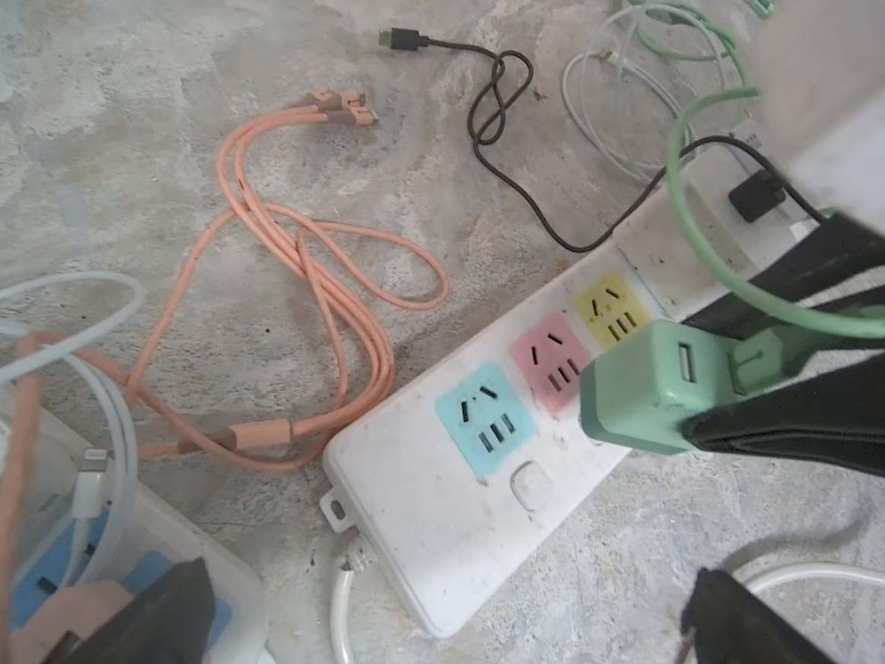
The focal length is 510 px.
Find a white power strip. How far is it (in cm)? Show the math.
Location: (457, 485)
Opposite edges: (477, 334), (603, 476)
Apparent size = √((603 - 477)² + (476 - 334)²) = 190 px
Real size ≈ 7.8 cm
Distance from the camera = focal length · real size / apparent size = 510 · 7.8 / 190 = 20.9 cm
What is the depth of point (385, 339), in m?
0.235
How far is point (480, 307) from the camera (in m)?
0.265
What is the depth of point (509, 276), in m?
0.277
